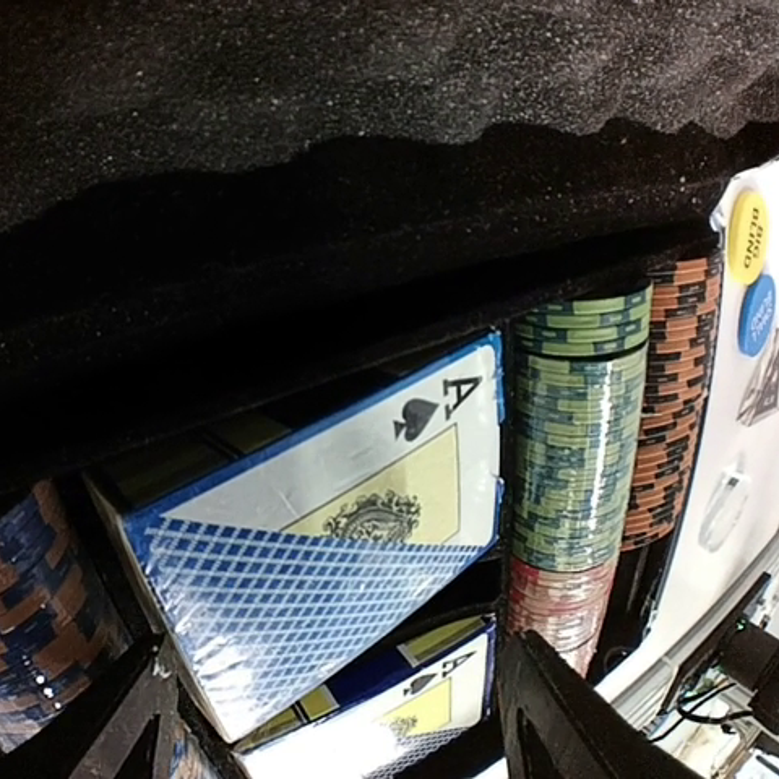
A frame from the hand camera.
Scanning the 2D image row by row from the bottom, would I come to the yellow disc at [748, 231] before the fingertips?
No.
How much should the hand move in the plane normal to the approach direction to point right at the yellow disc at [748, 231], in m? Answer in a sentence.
The alignment correction needed for the yellow disc at [748, 231] in the end effector's frame is 0.208m right and 0.062m up.
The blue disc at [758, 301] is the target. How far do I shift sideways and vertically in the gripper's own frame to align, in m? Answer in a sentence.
Aligning the claw with the blue disc at [758, 301] in the end effector's frame takes 0.236m right and 0.022m up.
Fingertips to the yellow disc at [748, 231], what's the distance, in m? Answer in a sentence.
The gap from the gripper tips to the yellow disc at [748, 231] is around 0.277m.
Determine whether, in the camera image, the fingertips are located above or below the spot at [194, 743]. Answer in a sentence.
The fingertips appear above the spot at [194, 743] in the camera image.
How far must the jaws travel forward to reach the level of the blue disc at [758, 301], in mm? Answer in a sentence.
In the gripper's forward direction, the gap from the tips to the blue disc at [758, 301] measures 184mm.
